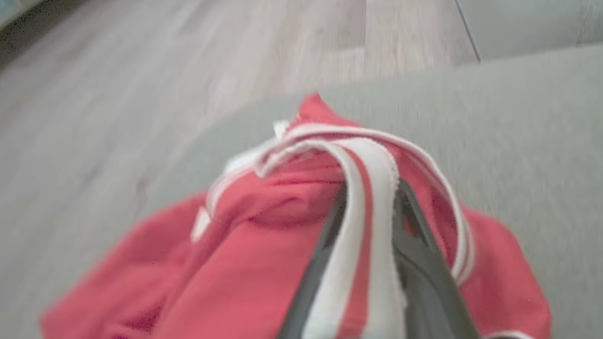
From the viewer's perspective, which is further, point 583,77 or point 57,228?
point 57,228

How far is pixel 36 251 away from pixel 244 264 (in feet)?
3.141

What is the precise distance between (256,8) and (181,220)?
4.837ft

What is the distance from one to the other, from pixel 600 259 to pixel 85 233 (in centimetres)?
95.5

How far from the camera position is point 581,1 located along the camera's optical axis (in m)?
0.359

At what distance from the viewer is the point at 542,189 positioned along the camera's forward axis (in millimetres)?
168

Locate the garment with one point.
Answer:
(190, 286)

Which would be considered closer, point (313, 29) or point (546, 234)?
point (546, 234)

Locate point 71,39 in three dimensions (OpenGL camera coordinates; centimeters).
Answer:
(-99.4, 56.8, -183.1)

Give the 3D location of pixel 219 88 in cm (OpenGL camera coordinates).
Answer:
(-23.3, 23.8, -116.3)

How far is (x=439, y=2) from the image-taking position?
1162 millimetres

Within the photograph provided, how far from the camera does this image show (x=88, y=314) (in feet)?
0.541

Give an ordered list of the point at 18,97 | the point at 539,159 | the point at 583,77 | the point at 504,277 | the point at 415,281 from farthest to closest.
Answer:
the point at 18,97, the point at 583,77, the point at 539,159, the point at 504,277, the point at 415,281

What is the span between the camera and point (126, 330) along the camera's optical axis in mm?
154

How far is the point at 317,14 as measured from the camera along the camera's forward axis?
1.337 meters

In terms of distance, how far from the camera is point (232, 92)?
1.124m

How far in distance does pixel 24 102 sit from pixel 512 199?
5.537 ft

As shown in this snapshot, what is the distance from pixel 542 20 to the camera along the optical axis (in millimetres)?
403
